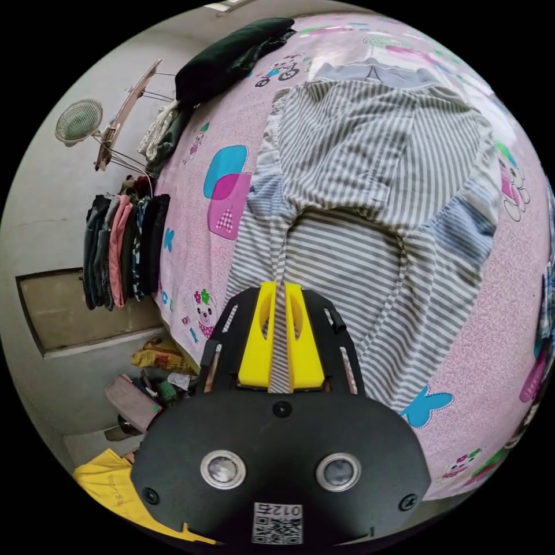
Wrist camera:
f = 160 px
farther one between the point at [356, 215] and the point at [306, 342] - The point at [356, 215]
distance from camera to the point at [370, 152] - 12.1 centimetres
the point at [325, 329] depth estimate - 8.0 centimetres
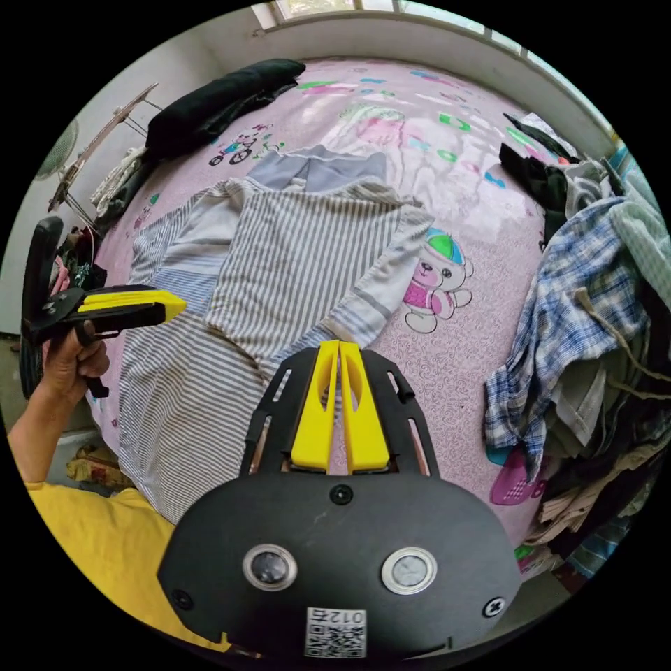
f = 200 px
farther one between the point at [264, 502] and the point at [456, 231] - The point at [456, 231]
distance from camera to the point at [464, 214] - 21.5 centimetres
the point at [470, 205] depth estimate - 21.5 centimetres
